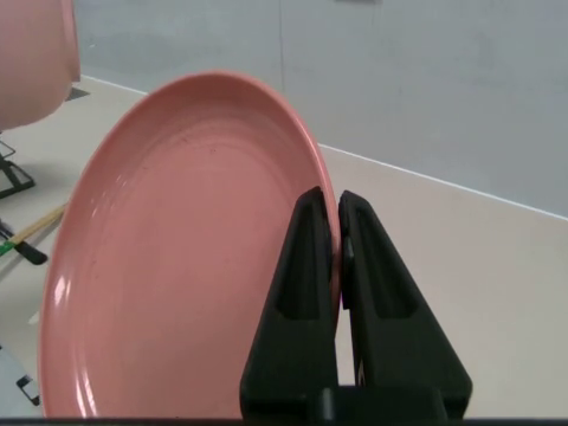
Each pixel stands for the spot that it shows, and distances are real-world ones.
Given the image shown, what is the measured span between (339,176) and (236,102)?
49.9 cm

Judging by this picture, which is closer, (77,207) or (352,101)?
(77,207)

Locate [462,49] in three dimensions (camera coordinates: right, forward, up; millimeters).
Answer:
(252, 525, 232)

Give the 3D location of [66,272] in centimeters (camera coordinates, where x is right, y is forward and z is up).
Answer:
(-10.7, 19.4, -3.0)

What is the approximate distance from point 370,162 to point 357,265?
1.986ft

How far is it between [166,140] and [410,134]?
1.800ft

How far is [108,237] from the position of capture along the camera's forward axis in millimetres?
193

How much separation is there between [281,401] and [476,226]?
0.522 meters

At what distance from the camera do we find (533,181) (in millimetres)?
550

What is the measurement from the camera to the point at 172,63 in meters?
0.978

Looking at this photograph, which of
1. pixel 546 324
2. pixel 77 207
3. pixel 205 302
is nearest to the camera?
pixel 205 302

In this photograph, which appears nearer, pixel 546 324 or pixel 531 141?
pixel 546 324

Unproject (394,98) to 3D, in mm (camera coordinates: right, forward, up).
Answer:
(185, 631, 191)

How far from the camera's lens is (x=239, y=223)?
154 millimetres

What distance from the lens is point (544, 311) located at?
15.56 inches

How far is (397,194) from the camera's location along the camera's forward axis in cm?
58.4

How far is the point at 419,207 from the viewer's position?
0.556 metres

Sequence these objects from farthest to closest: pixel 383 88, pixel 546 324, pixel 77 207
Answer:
pixel 383 88
pixel 546 324
pixel 77 207

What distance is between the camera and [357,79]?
659 mm

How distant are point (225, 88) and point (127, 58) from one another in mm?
1091

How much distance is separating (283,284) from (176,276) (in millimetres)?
95

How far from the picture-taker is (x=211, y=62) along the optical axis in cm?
87.9

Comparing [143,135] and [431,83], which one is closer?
[143,135]
